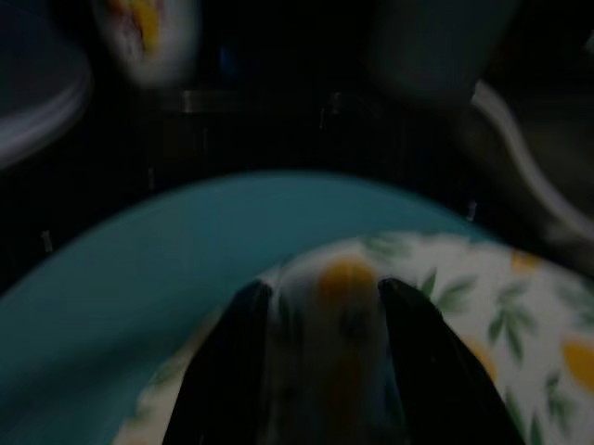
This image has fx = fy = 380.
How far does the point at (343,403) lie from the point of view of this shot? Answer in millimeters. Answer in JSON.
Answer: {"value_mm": 100}
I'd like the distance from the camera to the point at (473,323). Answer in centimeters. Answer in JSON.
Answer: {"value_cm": 11.9}
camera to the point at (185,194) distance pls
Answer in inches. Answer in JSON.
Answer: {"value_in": 5.6}
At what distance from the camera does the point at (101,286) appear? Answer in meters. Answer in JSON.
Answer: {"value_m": 0.118}
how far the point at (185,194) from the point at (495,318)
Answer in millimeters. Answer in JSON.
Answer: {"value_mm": 115}
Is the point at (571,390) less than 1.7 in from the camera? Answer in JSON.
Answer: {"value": false}
